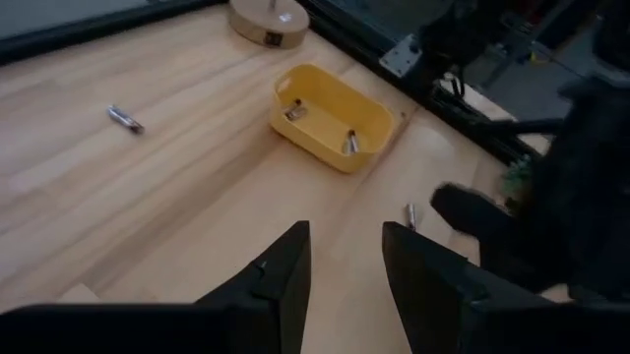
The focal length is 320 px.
Q1. Relative to the copper-tipped battery at (119, 116), is the camera's pointing error a rightward one?
A1. Yes

Q2. Is the statement 'the copper-tipped battery at (119, 116) is to the right of the gripper, as the camera sees it' false or true?
A2. False

